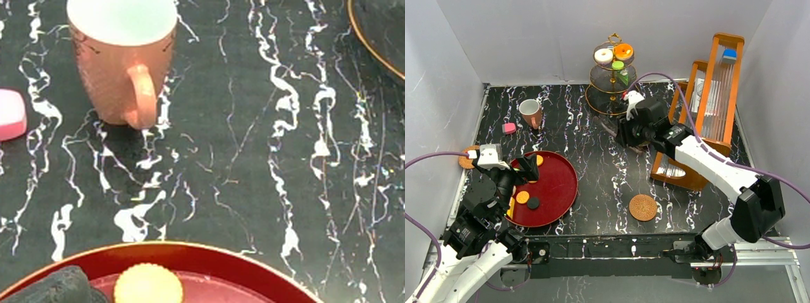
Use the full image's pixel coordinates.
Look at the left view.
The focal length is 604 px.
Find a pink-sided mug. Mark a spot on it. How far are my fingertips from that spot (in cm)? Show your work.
Where the fingertips would meet: at (261, 283), depth ≈ 14.9 cm
Pink-sided mug: at (120, 45), depth ≈ 43.5 cm
Forward = object depth − fingertip depth = 43.5 − 14.9 = 28.6 cm
Right of the fingertips ≈ -10.7 cm
Down from the fingertips ≈ -13.8 cm
Total distance = √(forward² + right² + down²) = √(28.6² + (-10.7)² + (-13.8)²) = 33.5 cm
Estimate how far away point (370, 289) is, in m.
0.475
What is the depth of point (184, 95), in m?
0.559
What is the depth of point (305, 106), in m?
0.582
